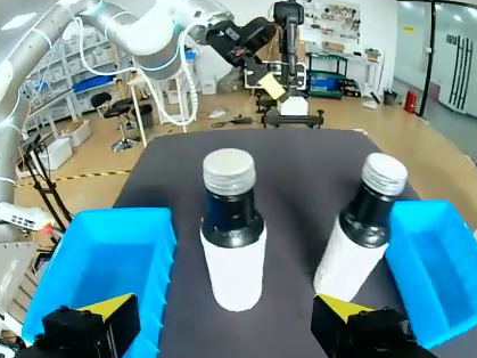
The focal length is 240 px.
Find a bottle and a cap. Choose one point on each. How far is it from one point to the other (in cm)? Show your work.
Bottle: at (361, 233), depth ~ 20.8 cm
Cap: at (230, 176), depth ~ 17.0 cm
Gap in the image plane ~ 13.2 cm
Depth gap = 20.8 - 17.0 = 3.8 cm
Total distance = sqrt(gap in the image plane**2 + depth gap**2) = sqrt(13.2**2 + 3.8**2) = 13.7 cm
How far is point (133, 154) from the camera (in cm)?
215.9
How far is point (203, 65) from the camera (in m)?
3.578
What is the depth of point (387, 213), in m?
0.192
